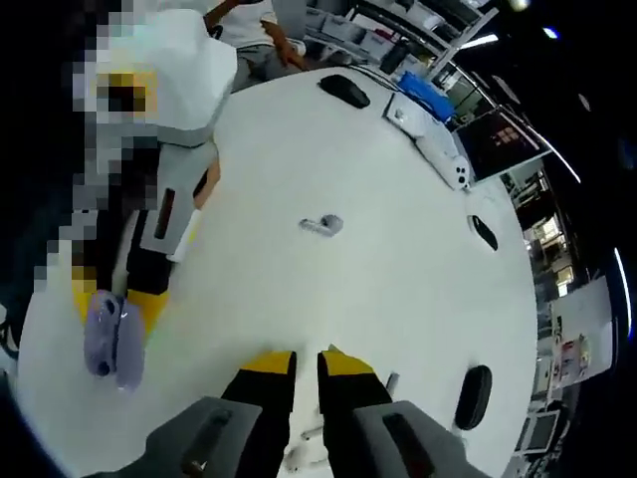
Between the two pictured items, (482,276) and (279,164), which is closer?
(279,164)

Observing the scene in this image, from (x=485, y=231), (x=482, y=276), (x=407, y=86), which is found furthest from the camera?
(x=407, y=86)

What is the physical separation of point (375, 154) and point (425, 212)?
10.4 cm

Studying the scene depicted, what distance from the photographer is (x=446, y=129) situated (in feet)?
1.659

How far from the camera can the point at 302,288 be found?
0.492ft

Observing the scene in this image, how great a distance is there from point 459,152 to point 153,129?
0.639 m

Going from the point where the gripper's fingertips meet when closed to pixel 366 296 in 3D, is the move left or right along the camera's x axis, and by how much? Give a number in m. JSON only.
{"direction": "right", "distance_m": 0.035}

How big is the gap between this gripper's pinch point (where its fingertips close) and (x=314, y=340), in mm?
15

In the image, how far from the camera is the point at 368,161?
24.3 cm

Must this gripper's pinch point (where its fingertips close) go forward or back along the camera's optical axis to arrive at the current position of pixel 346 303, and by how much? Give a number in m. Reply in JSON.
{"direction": "forward", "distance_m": 0.031}

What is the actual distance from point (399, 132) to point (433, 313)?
0.329 m

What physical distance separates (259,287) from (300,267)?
3.4cm

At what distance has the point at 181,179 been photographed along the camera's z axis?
0.089 meters

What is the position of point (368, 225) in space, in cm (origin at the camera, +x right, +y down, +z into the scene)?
(5.6, -2.5, 19.7)

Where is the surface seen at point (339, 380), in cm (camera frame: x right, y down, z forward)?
(1.2, 5.5, 7.7)

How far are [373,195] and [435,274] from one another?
0.116m

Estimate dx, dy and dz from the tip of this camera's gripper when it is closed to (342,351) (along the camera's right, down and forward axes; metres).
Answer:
(0.012, 0.018, 0.015)

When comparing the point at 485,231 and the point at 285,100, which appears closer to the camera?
the point at 285,100

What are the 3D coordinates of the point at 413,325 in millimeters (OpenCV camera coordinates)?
(97, 70, 174)

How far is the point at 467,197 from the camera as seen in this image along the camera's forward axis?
35.8 centimetres

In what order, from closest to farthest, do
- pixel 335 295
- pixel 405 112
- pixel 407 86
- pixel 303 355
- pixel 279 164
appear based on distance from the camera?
1. pixel 303 355
2. pixel 335 295
3. pixel 279 164
4. pixel 405 112
5. pixel 407 86

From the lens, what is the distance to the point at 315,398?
121mm

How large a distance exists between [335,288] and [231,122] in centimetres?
20.2

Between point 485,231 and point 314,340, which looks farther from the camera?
point 485,231

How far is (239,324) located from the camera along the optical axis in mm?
125

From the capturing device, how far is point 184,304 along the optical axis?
0.116 m

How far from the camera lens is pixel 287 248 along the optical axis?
15.8cm
